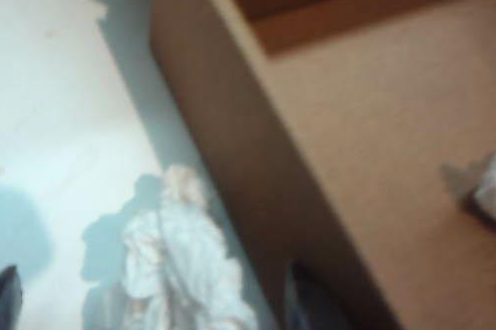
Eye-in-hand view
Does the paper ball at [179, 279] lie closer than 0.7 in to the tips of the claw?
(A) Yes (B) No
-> A
